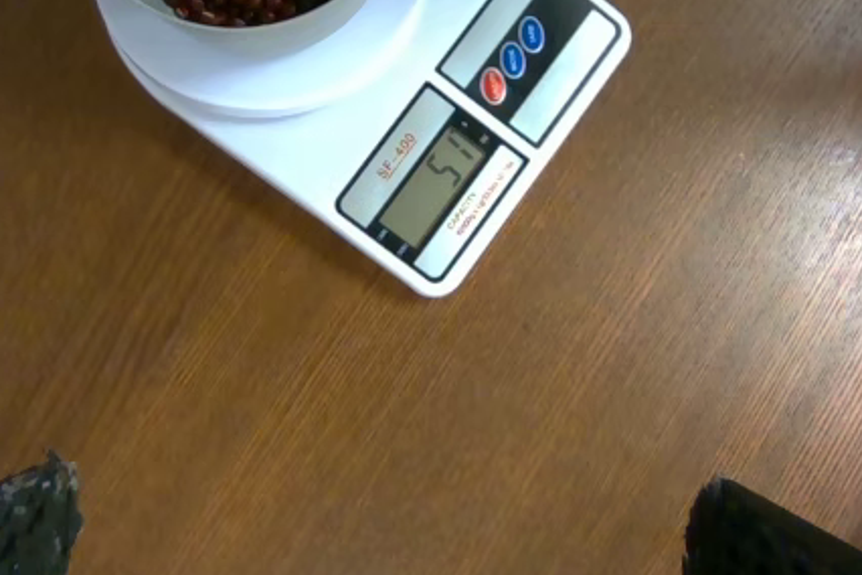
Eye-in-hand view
Set the gripper width for the display located at [454, 160]: how wide is it? Reply in plain English. Just about 2.1 centimetres.
Roughly how long would you say the display located at [454, 160] is? Reply in plain English. It's 5.2 centimetres long.
How far away does the display located at [454, 160] sit from the point where this was shot? Reply in plain English. Estimated at 28.2 centimetres.
please estimate depth for the scale
Reply in plain English. Roughly 28.0 centimetres.
